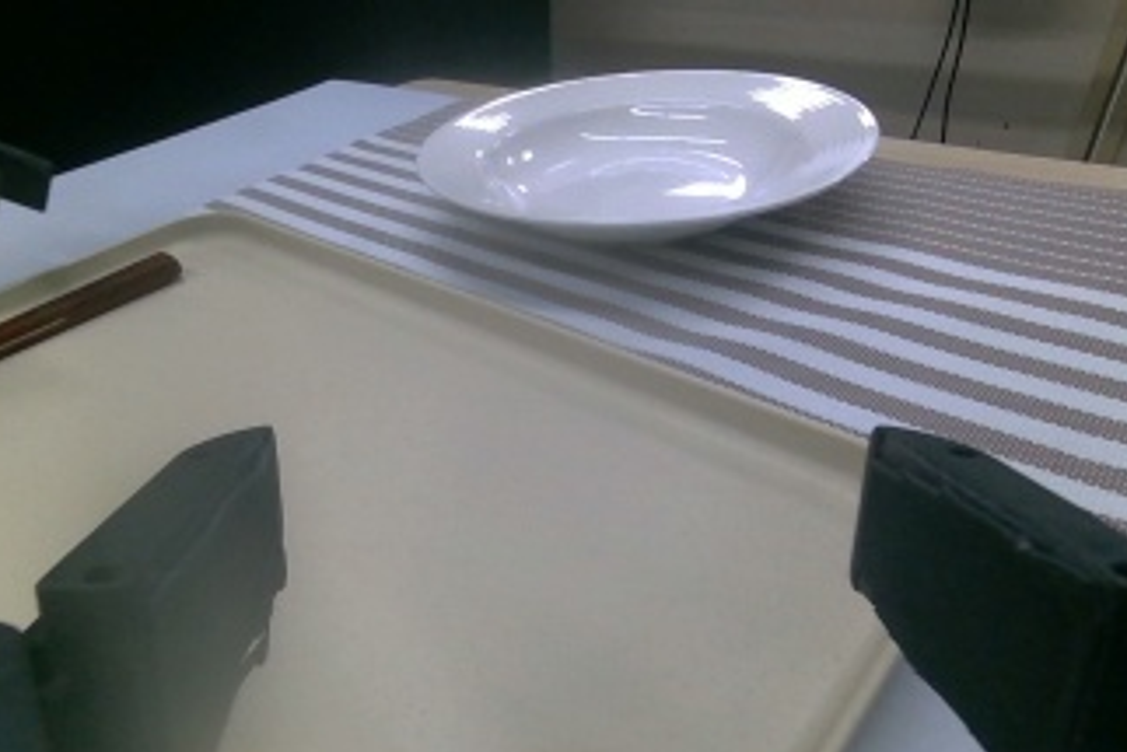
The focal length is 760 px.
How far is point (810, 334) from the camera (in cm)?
27.0
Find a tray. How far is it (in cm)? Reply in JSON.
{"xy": [579, 659], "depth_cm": 17.3}
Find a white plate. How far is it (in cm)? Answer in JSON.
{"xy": [638, 155], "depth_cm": 39.9}
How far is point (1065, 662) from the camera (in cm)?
6.6
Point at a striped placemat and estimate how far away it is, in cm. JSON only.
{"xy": [971, 306], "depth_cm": 27.3}
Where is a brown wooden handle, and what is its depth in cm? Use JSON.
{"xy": [148, 274], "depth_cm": 35.0}
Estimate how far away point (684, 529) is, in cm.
20.0
